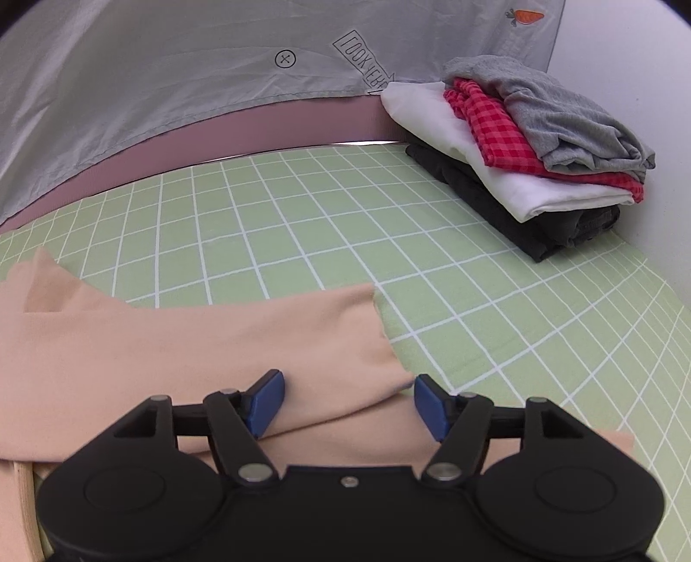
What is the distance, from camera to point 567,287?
0.848 ft

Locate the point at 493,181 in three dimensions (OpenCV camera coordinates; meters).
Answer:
(0.130, -0.109, 0.263)

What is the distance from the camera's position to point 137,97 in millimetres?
267

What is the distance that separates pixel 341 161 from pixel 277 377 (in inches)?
12.86

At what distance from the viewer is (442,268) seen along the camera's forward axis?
0.252 meters

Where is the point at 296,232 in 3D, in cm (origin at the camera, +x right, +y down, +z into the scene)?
(-4.7, -5.6, 26.2)

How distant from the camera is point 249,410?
10.0 cm

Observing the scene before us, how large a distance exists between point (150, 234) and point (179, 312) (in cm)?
11.5

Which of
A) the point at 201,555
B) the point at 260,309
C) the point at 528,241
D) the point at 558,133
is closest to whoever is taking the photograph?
the point at 201,555

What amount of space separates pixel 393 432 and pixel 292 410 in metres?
0.048

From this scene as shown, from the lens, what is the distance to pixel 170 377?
143 millimetres

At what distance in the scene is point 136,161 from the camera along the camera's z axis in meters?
0.309

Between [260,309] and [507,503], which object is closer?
[507,503]

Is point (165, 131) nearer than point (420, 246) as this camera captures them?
No

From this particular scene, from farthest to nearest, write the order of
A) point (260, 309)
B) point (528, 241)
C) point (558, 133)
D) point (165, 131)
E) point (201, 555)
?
1. point (165, 131)
2. point (528, 241)
3. point (558, 133)
4. point (260, 309)
5. point (201, 555)

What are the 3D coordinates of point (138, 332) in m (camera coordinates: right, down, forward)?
(-0.134, 0.020, 0.169)

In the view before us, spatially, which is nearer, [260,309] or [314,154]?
[260,309]

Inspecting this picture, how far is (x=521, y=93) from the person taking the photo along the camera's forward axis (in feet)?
0.768

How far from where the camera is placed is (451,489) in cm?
5.0

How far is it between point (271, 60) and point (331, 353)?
38.5 cm

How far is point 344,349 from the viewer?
0.162 metres

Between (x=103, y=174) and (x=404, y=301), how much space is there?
38.9cm

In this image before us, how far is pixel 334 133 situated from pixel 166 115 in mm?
235
